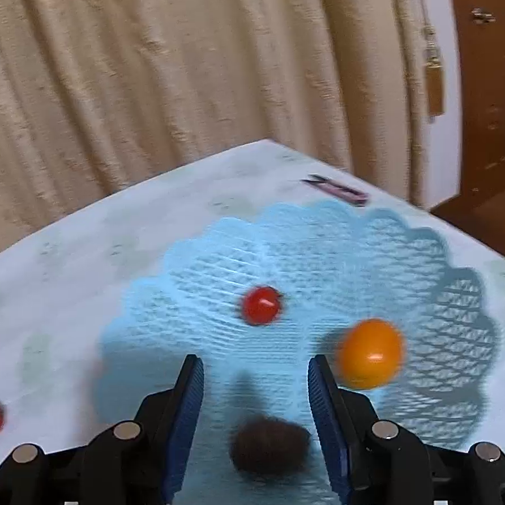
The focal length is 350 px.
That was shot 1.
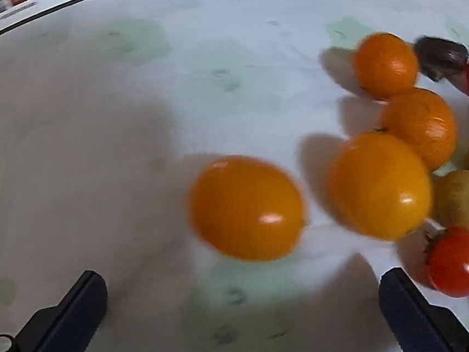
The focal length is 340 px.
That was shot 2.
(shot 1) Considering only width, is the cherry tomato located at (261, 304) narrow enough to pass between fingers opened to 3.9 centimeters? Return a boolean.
true
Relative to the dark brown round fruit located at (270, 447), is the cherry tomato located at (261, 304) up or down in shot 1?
up
